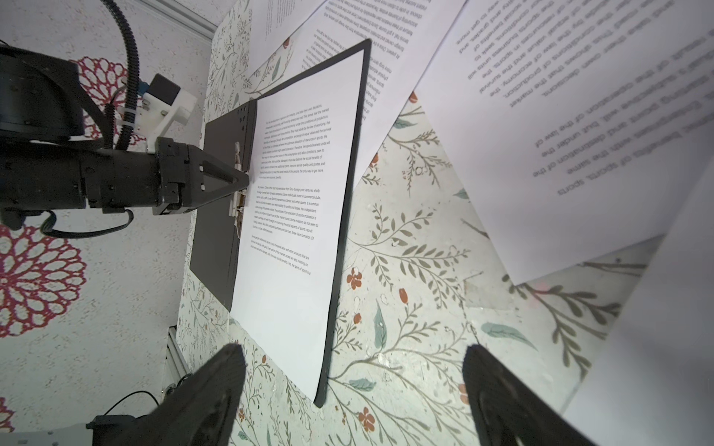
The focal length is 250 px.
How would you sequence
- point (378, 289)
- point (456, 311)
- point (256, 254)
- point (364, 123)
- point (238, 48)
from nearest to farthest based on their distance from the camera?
point (456, 311) < point (378, 289) < point (364, 123) < point (256, 254) < point (238, 48)

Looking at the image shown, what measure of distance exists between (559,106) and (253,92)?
1.323 ft

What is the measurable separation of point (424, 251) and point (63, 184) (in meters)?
0.308

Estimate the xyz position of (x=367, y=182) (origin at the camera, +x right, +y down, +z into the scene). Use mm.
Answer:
(10, -26, 206)

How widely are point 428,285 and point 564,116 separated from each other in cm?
10.9

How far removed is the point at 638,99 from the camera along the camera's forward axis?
0.337 ft

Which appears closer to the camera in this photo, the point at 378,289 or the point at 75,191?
the point at 378,289

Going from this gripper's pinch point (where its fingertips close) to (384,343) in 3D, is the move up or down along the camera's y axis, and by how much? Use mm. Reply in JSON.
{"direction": "down", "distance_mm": 35}

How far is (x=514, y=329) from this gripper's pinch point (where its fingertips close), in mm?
88

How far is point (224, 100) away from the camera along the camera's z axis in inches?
19.56

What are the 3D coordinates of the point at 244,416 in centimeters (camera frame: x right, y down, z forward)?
(-14.3, 24.1, 32.0)

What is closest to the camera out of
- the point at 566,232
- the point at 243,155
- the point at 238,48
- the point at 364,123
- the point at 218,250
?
the point at 566,232

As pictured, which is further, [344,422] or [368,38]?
[368,38]

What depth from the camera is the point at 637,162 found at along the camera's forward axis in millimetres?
101

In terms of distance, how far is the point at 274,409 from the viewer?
0.272 metres

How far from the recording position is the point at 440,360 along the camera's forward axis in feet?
0.494

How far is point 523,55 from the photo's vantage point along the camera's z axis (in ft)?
0.439

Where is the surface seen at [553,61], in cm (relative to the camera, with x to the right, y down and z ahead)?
(9.9, -7.3, 12.4)

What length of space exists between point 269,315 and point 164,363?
591mm

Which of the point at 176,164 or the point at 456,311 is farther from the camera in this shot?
the point at 176,164

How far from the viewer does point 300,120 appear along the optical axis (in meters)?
0.285

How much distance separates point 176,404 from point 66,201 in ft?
0.890

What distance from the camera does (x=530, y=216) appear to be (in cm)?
12.5

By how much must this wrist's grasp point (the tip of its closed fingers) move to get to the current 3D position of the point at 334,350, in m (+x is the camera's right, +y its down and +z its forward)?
(-0.017, 0.057, 0.120)

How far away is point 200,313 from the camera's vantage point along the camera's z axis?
47.7cm

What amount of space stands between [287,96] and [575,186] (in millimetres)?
301

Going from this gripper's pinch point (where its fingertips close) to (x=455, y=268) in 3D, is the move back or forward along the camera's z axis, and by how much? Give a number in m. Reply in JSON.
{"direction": "forward", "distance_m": 0.055}
